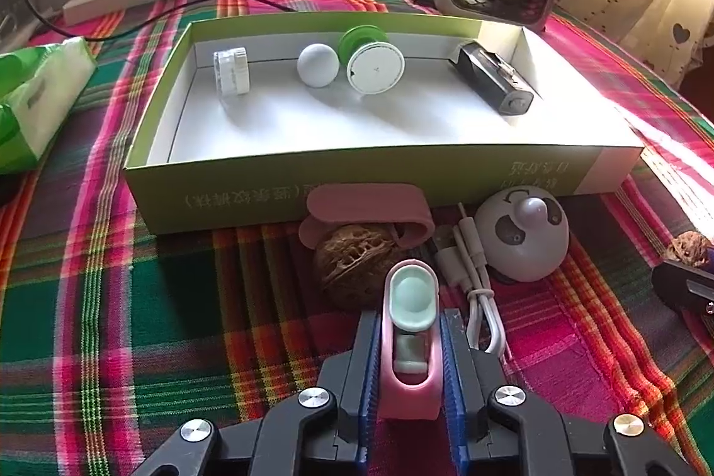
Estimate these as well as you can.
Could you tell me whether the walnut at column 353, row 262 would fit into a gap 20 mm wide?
no
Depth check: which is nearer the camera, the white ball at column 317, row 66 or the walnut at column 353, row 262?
Pretty sure it's the walnut.
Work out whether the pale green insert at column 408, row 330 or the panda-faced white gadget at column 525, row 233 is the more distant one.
The panda-faced white gadget is the more distant one.
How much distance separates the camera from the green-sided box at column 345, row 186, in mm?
The green-sided box at column 345, row 186 sits about 139 mm away.
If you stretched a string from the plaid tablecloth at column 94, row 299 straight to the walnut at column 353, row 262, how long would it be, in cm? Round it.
roughly 11 cm
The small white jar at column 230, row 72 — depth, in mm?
Estimated at 182 mm.
